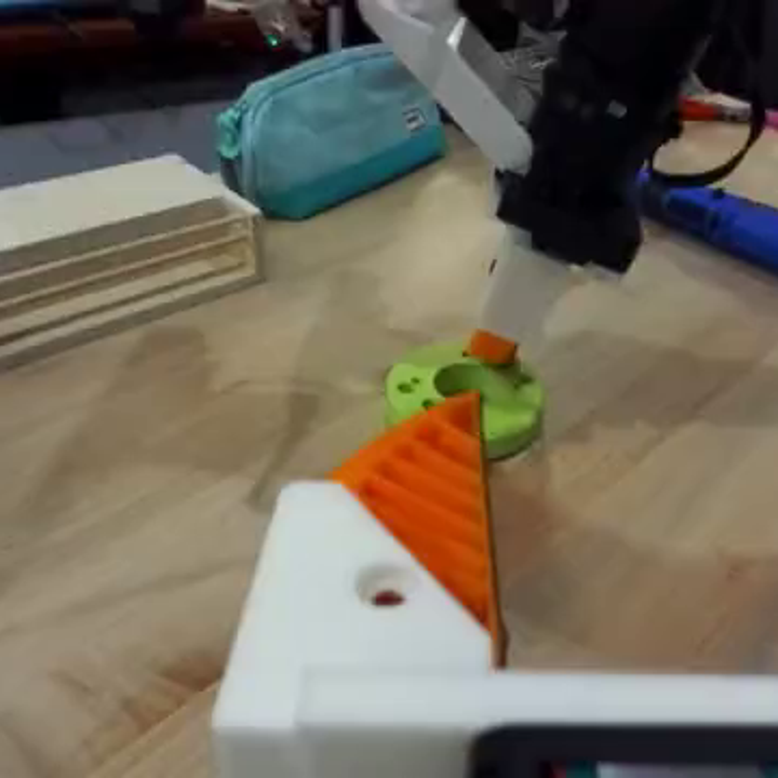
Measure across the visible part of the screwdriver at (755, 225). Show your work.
Physical span ≈ 4.1 cm
Edges: (743, 257), (762, 207)
Span in pixels = √((762 − 743)² + (257 − 207)²) = 53 px
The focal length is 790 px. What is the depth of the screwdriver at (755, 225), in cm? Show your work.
Depth = focal length × physical span ÷ span in pixels = 790 × 4.1 ÷ 53 = 61.1 cm
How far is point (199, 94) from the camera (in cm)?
152.2
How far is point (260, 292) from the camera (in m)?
0.53
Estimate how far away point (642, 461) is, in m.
0.43
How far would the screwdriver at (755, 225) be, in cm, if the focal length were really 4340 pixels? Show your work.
Depth = focal length × physical span ÷ span in pixels = 4340 × 4.1 ÷ 53 = 335.7 cm
